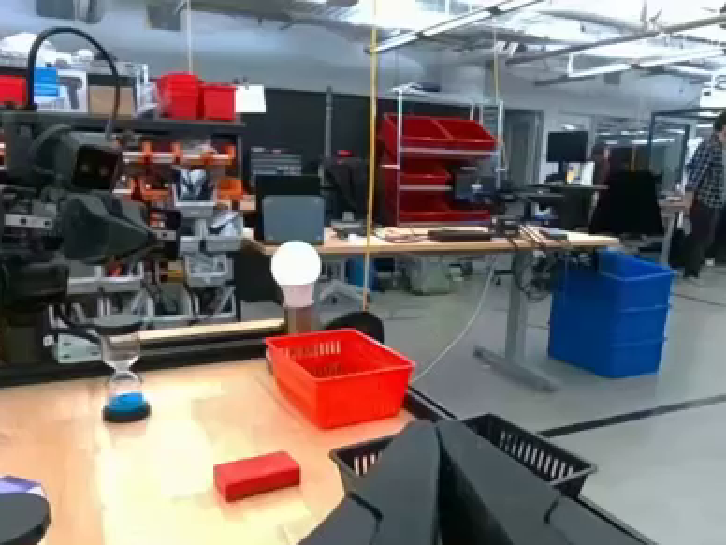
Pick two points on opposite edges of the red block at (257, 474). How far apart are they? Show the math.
True span: about 6.4 cm
Opposite edges: (216, 484), (298, 466)
Span in the image = sqrt((298 - 216)^2 + (484 - 466)^2) = 84 px
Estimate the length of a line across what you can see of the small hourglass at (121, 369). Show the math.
True span: about 10.3 cm
Opposite edges: (117, 314), (126, 421)
Span in the image = sqrt((126 - 117)^2 + (421 - 314)^2) = 107 px
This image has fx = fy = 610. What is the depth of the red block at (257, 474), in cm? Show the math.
Distance = focal length * true span / span in the image = 610 * 6.4 / 84 = 46.5 cm
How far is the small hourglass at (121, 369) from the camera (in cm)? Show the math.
Distance = focal length * true span / span in the image = 610 * 10.3 / 107 = 58.7 cm
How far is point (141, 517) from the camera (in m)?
0.43
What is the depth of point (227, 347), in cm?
77.6
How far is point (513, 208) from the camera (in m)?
3.53
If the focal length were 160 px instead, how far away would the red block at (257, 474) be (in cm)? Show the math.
Distance = focal length * true span / span in the image = 160 * 6.4 / 84 = 12.2 cm
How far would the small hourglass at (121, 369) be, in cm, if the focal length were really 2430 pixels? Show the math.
Distance = focal length * true span / span in the image = 2430 * 10.3 / 107 = 233.9 cm
